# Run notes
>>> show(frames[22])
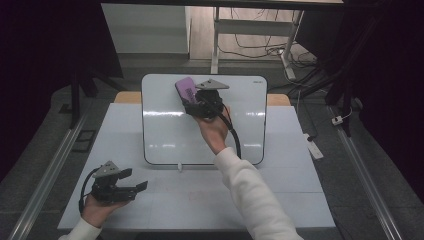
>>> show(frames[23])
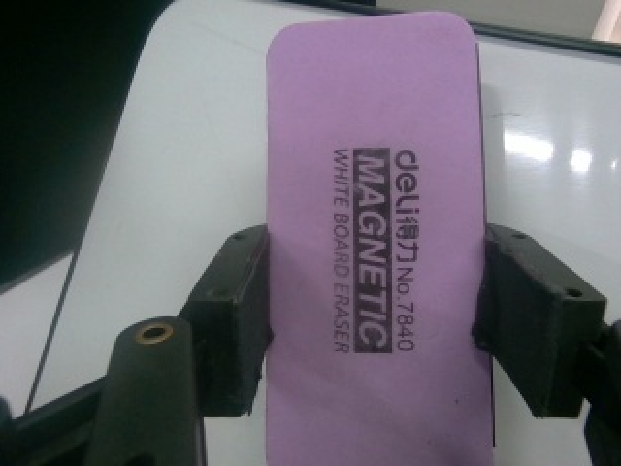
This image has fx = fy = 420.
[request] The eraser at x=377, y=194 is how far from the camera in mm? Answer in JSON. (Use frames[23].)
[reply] {"result_mm": 93}
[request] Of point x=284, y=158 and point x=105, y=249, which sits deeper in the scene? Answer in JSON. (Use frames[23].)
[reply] {"result": "point x=105, y=249"}
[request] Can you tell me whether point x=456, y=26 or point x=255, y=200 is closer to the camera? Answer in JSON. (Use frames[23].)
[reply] {"result": "point x=456, y=26"}
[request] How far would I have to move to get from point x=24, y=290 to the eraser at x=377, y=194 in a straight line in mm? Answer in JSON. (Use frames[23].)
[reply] {"result_mm": 419}
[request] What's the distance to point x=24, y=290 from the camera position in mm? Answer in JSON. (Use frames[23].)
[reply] {"result_mm": 402}
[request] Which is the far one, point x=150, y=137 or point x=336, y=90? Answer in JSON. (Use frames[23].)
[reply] {"result": "point x=150, y=137"}
